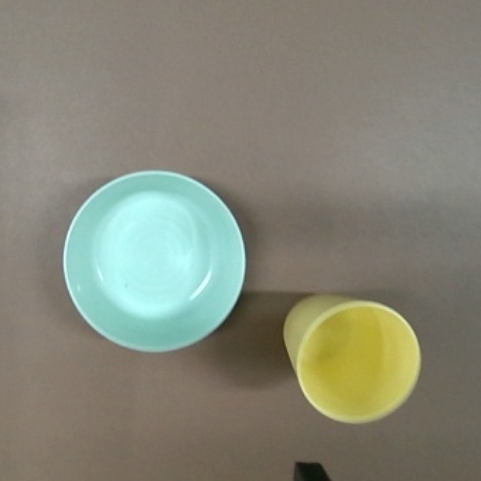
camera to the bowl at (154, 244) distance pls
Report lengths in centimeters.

Roughly 39.8 cm.

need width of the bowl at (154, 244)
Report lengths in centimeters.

12.5 cm or so.

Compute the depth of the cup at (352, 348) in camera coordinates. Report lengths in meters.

0.402 m or so.

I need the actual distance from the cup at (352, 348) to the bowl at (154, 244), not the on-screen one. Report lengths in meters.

Straight line: 0.164 m.

